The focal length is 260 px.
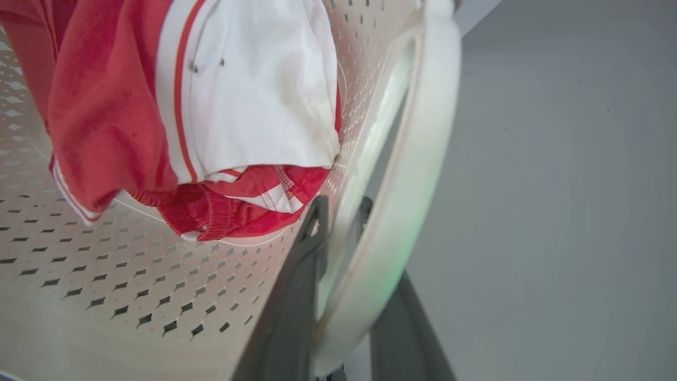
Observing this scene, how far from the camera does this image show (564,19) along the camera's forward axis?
0.454m

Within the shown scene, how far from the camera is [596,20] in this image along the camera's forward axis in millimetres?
459

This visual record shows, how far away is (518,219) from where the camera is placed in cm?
45.2

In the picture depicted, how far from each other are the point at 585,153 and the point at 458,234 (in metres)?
0.288

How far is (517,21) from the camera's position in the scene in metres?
0.449

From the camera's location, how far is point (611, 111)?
465 mm

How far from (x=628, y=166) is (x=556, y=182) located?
16.6 cm

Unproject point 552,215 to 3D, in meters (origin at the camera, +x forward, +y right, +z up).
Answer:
(0.458, 0.389, -0.049)

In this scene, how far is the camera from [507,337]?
44.5 cm

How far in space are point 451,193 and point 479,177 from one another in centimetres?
5.9

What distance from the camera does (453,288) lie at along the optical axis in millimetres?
441

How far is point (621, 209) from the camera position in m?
0.468

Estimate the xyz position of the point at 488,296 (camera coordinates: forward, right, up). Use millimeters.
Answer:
(446, 264, -188)

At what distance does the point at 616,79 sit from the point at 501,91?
247 millimetres

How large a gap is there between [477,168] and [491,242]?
0.131 m

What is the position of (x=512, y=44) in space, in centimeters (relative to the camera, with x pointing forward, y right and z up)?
(44.9, 31.1, 25.3)

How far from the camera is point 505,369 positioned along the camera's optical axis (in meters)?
0.435

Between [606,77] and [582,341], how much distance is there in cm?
48.8
